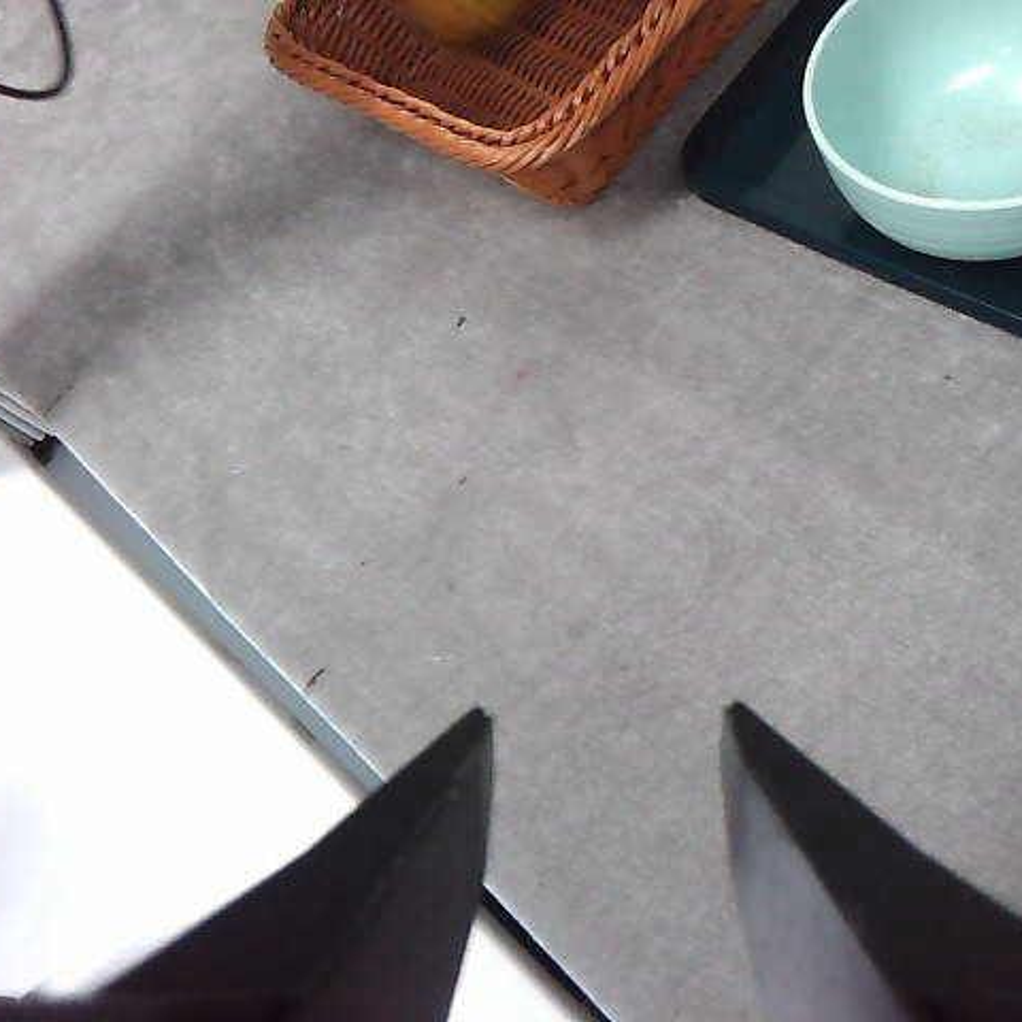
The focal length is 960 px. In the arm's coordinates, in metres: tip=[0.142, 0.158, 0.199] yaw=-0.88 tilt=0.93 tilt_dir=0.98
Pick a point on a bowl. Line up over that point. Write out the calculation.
Bowl: pixel (984, 128)
Going straight down, the gripper lands at: (822, 909)
Gap right in the image ~ 0.088 m
Gap up in the image ~ 0.265 m
Image right, in the arm's axes = (cos(yaw), sin(yaw)) = (cos(-0.88), sin(-0.88)) = (0.637, -0.771)
Image up, in the arm's axes = (-sin(yaw), cos(yaw)) = (0.771, 0.637)
Move = gap right * image right + gap up * image up = 0.088 * (0.637, -0.771) + 0.265 * (0.771, 0.637) = (0.260, 0.101) m
Goal = tip + move = (0.142, 0.158) + (0.260, 0.101) = (0.402, 0.259) m
Distance to move = sqrt(0.260**2 + 0.101**2) = 0.279 m
Lined up before moving (within 0.02 m)? 0.279 >= 0.02, so no
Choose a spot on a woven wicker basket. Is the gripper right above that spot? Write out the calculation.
Woven wicker basket: pixel (565, 107)
Going straight down, the gripper lands at: (822, 909)
Gap right in the image ~ -0.054 m
Gap up in the image ~ 0.263 m
Image right, in the arm's axes = (cos(yaw), sin(yaw)) = (cos(-0.88), sin(-0.88)) = (0.637, -0.771)
Image up, in the arm's axes = (-sin(yaw), cos(yaw)) = (0.771, 0.637)
Move = gap right * image right + gap up * image up = -0.054 * (0.637, -0.771) + 0.263 * (0.771, 0.637) = (0.168, 0.209) m
Goal = tip + move = (0.142, 0.158) + (0.168, 0.209) = (0.310, 0.367) m
Distance to move = sqrt(0.168**2 + 0.209**2) = 0.268 m
Lined up (within 0.02 m)? 0.268 >= 0.02, so no
